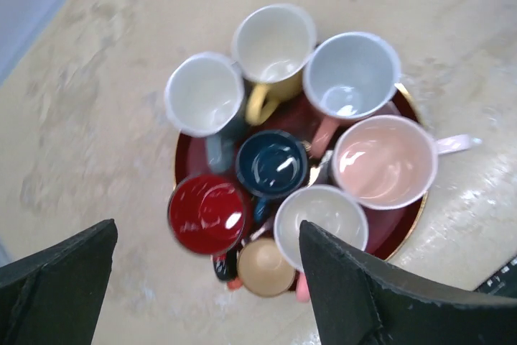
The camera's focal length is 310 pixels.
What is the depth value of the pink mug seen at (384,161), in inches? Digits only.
11.8
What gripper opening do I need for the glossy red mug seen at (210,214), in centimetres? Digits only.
8.7
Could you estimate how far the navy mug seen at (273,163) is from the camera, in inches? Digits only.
14.5
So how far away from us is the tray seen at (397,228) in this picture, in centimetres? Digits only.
34.5
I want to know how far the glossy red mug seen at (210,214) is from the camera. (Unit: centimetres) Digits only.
34.8
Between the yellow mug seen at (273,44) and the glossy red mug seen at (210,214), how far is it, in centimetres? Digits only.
19.5
